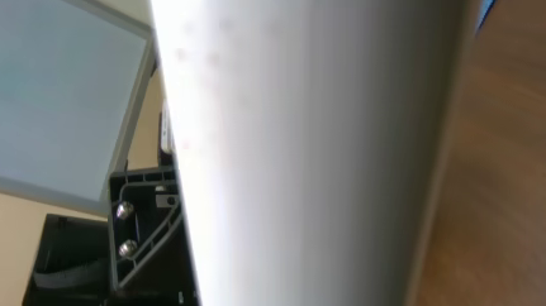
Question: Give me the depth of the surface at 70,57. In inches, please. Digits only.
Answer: 50.6

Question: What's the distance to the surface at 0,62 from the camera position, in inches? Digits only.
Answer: 47.0

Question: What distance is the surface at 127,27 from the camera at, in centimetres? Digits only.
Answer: 138.4

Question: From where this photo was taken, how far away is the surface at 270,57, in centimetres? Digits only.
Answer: 4.8

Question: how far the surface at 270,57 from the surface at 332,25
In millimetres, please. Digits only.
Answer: 8

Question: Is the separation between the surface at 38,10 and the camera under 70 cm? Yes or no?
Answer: no

